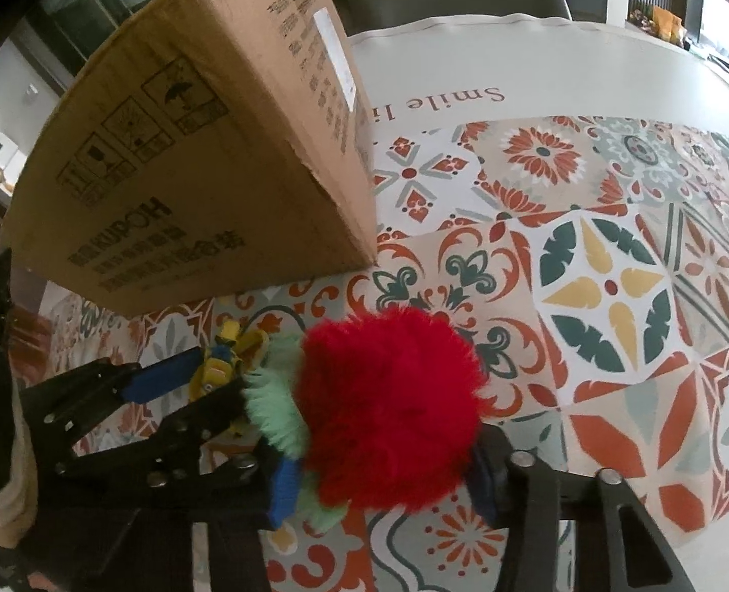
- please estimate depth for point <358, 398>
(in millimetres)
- Approximately 80 millimetres
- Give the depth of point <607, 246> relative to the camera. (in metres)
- Approximately 0.129 metres
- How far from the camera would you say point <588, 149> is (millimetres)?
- Approximately 156 millimetres
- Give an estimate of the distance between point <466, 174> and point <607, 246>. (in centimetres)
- Approximately 9.3 centimetres
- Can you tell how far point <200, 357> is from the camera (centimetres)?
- Approximately 16.2 centimetres
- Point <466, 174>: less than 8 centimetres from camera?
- No
